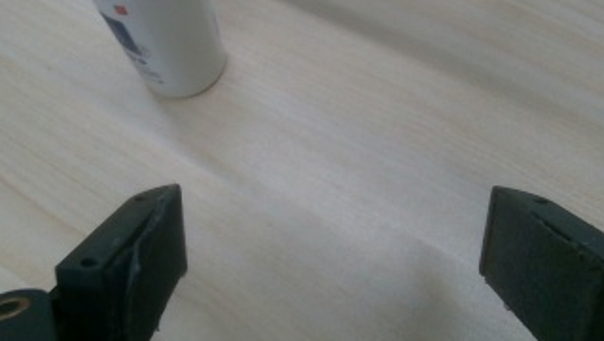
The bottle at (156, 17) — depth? 10.8 centimeters
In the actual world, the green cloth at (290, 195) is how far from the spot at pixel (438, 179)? I don't see a green cloth.
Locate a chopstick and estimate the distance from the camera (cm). The camera can't see the chopstick from here.
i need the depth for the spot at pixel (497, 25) 15.2 centimeters
